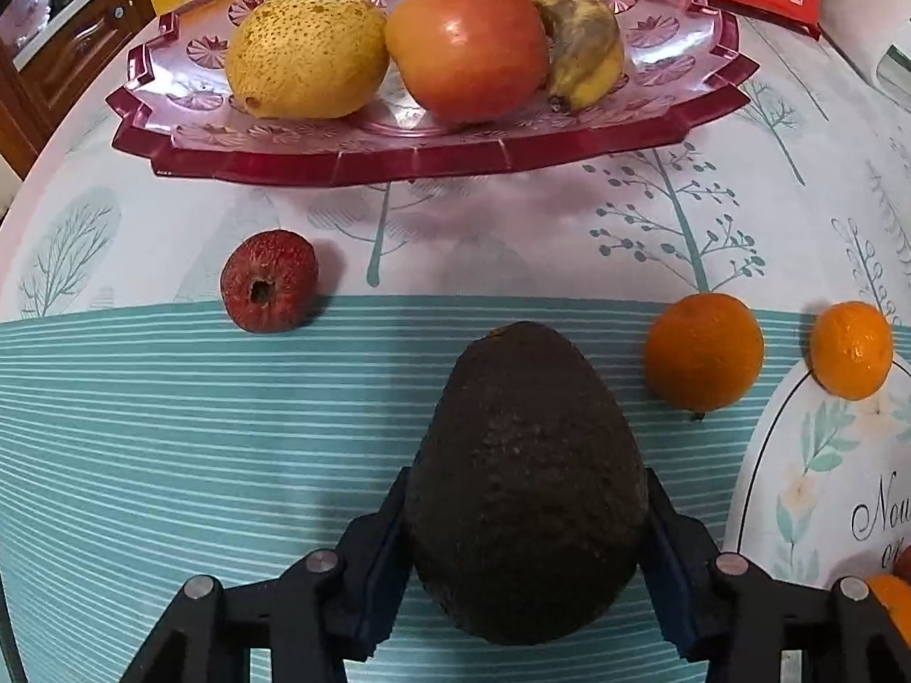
teleop here, will the avocado fit between the pads at 3 cm open? Yes or no? No.
which of the red fruit at x=267, y=282 and the avocado does the camera see from farther away The red fruit.
